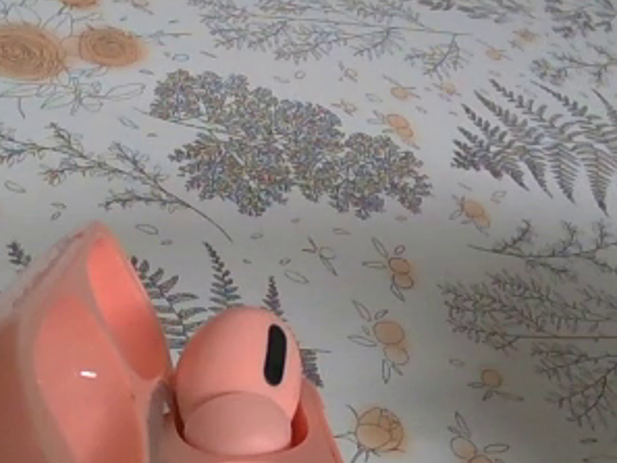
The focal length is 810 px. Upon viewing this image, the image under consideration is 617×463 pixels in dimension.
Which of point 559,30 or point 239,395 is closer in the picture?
point 239,395

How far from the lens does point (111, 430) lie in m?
0.071

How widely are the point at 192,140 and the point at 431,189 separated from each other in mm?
112

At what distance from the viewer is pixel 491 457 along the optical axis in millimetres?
289

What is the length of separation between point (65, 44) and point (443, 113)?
0.622 feet

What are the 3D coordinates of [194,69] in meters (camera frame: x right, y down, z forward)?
(-0.054, -0.075, 0.383)

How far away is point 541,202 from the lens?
40.3cm

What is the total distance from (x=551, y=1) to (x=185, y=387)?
0.528m

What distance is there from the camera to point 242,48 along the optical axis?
1.337ft

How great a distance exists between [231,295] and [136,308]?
20.4 cm

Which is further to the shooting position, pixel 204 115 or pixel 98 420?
pixel 204 115

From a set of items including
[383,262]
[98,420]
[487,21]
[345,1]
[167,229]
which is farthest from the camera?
[487,21]

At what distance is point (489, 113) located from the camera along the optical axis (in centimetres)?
44.2

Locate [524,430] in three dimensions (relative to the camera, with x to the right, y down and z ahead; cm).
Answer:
(8.0, 7.4, 30.3)

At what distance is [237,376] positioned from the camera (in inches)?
3.44

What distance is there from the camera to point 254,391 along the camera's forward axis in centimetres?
8.7

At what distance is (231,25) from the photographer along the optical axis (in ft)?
1.369

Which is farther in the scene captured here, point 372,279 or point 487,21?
point 487,21

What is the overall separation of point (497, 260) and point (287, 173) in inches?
3.90

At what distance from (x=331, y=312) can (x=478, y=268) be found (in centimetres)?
8.0

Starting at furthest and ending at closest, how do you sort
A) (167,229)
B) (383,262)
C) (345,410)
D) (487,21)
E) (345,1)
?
(487,21) → (345,1) → (383,262) → (167,229) → (345,410)

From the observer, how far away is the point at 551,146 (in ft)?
1.447

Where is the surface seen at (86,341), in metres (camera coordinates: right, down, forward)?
(-0.021, 0.010, 0.075)
